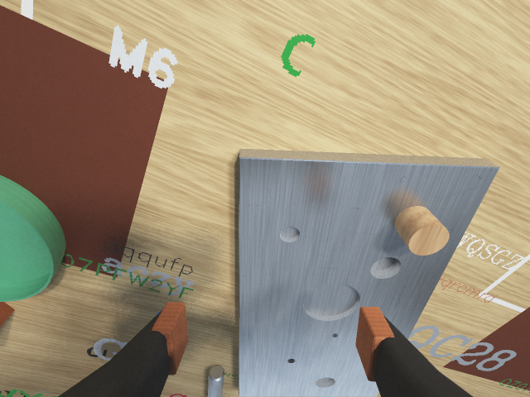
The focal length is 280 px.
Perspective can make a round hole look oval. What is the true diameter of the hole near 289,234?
0.4 inches.
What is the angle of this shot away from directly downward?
31 deg.
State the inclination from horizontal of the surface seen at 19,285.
77 deg.
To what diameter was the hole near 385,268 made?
0.6 inches.
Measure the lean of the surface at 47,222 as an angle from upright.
11 deg.
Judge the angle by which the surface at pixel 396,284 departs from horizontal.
0 deg.
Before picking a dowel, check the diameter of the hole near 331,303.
1.3 inches.
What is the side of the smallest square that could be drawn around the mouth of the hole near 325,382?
0.6 inches.
